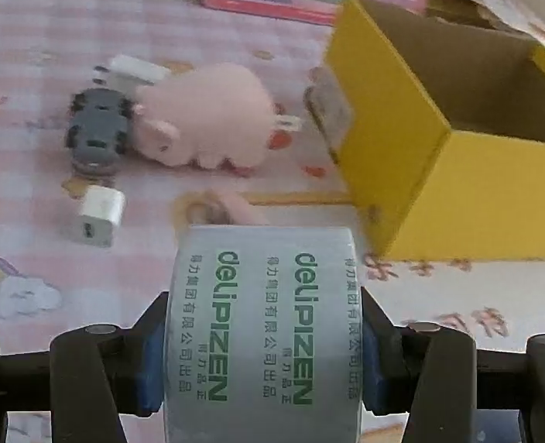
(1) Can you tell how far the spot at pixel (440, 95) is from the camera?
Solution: 0.59 metres
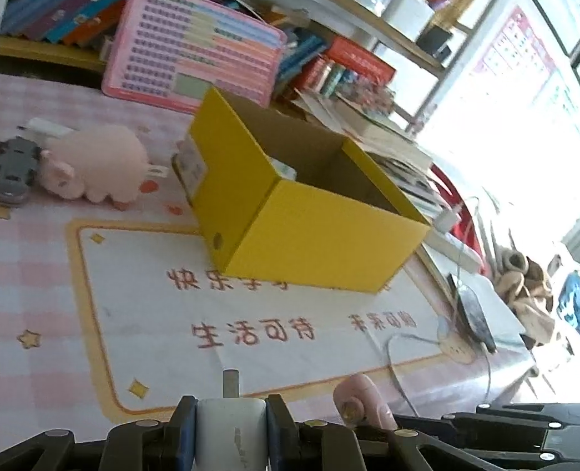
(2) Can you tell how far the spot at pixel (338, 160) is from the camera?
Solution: 0.63 metres
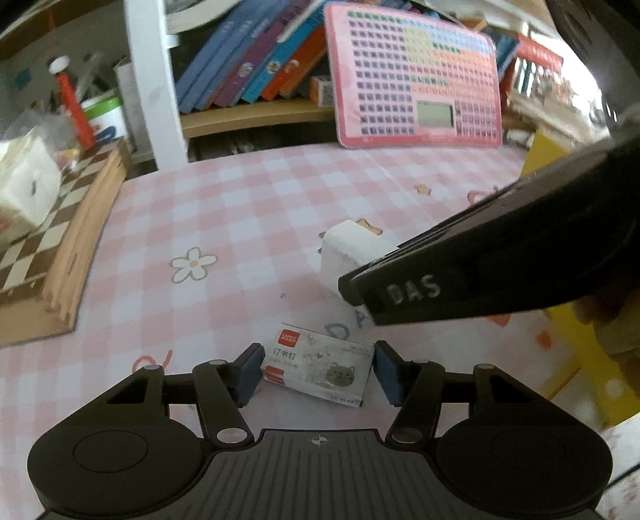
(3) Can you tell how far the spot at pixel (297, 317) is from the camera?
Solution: 0.19 metres
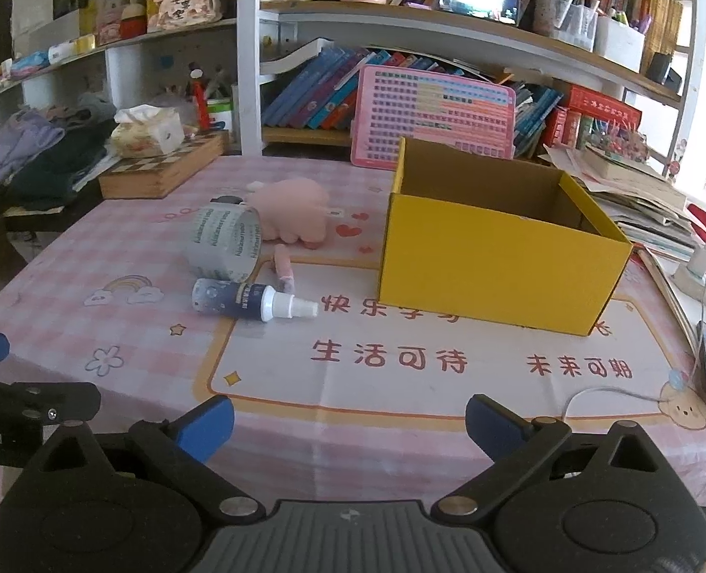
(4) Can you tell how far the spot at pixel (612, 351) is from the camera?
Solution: 0.33 metres
